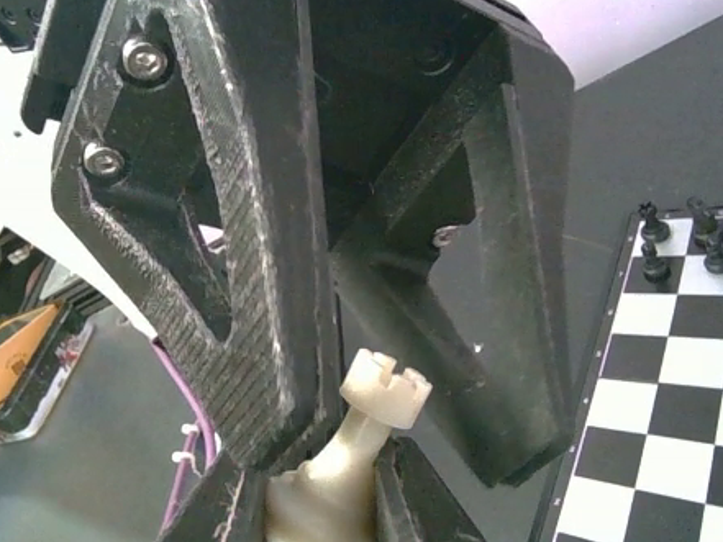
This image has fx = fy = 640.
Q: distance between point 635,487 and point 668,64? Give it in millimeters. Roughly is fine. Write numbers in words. four hundred six millimetres
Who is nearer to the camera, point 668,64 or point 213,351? point 213,351
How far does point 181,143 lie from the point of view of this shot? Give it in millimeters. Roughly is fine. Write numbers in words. one hundred twelve millimetres
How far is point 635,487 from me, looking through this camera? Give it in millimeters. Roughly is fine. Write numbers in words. three hundred forty-four millimetres
